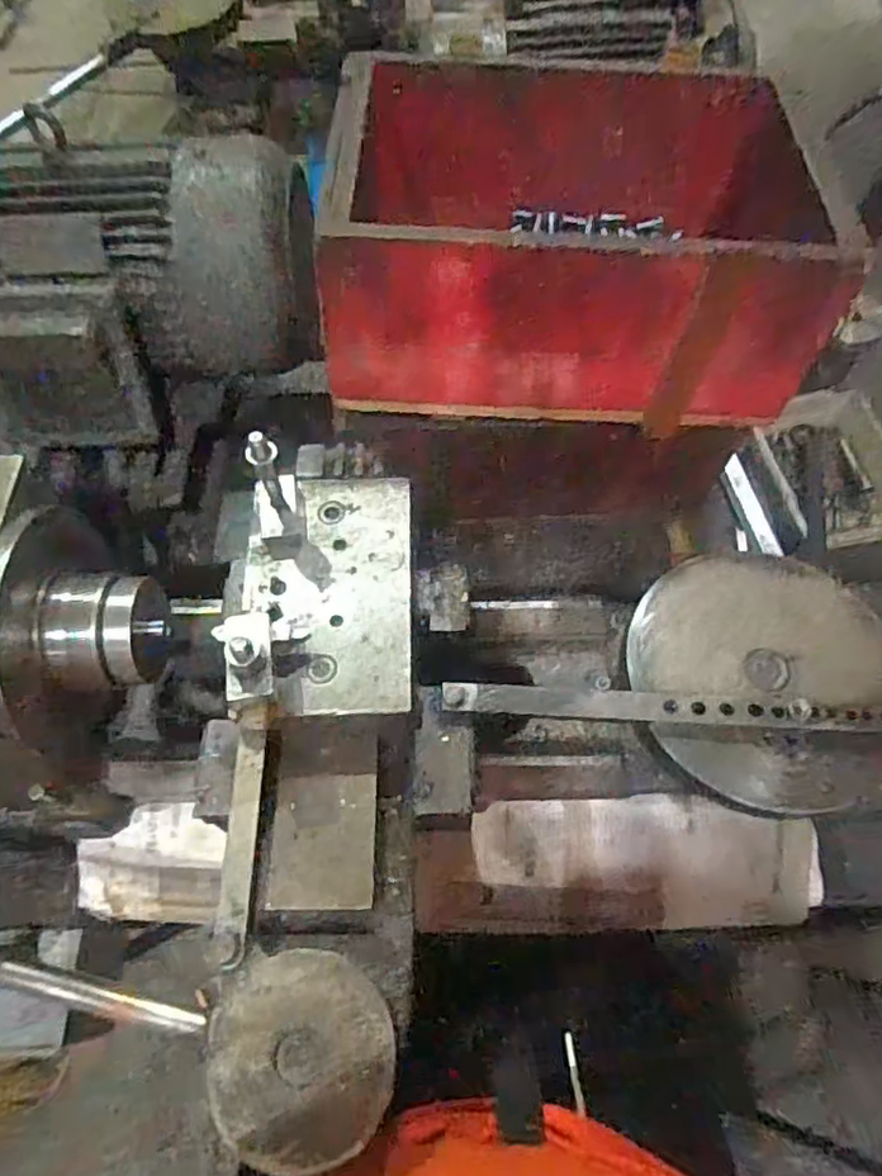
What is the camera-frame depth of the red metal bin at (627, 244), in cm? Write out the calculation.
Edge pixels: (317, 230), (867, 264)
Real span across the line of sight ~ 44.6 cm
Span in pixels = sqrt((867 - 317)**2 + (264 - 230)**2) = 551 px
Focal length ~ 730 px
Distance = focal length * real span / span in pixels = 730 * 44.6 / 551 = 59.1 cm
